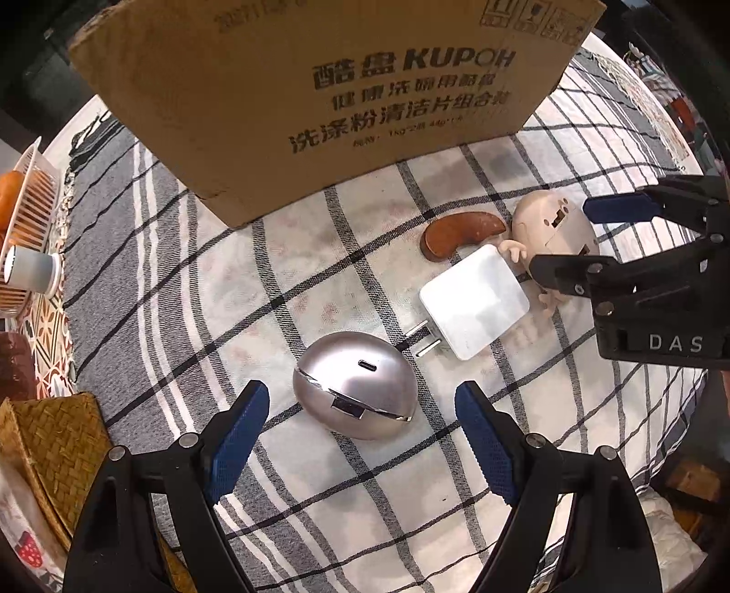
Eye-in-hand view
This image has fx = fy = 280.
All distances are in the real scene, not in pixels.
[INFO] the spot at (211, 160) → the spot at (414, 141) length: 11.3 centimeters
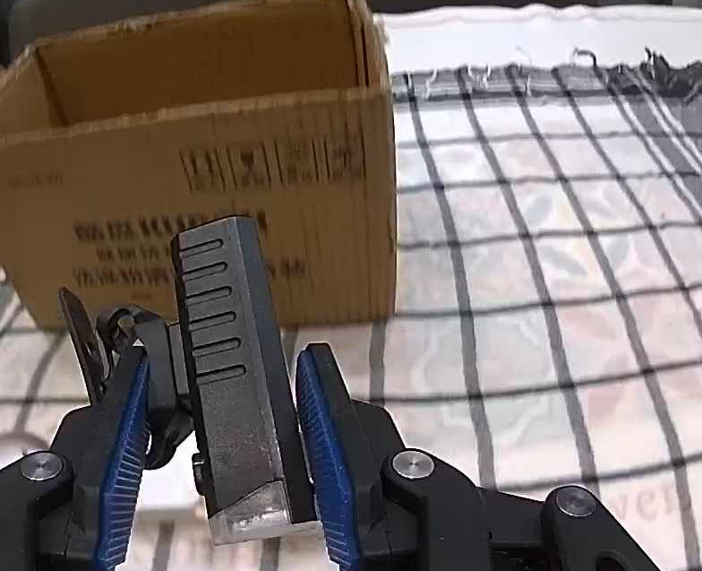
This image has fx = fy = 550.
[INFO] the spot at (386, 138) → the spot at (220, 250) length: 13.2 centimeters
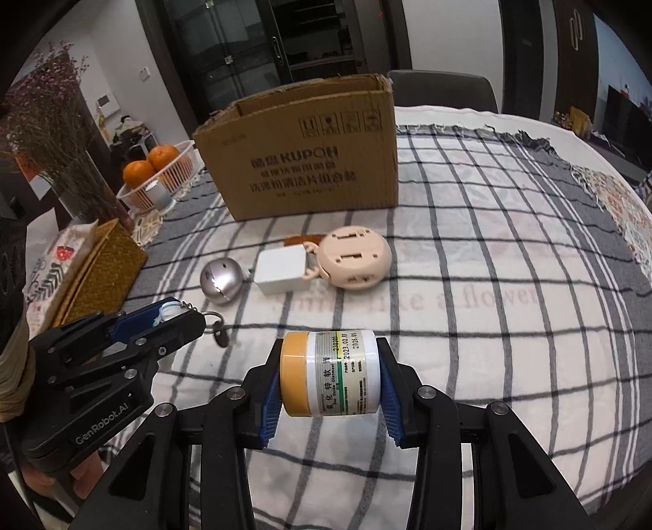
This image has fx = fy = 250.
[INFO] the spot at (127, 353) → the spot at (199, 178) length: 54.8 centimeters
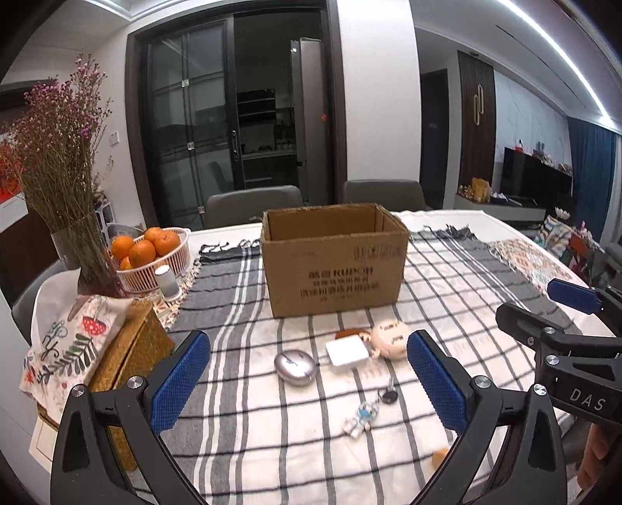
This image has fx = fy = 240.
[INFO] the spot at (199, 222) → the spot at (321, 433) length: 181.9 centimeters
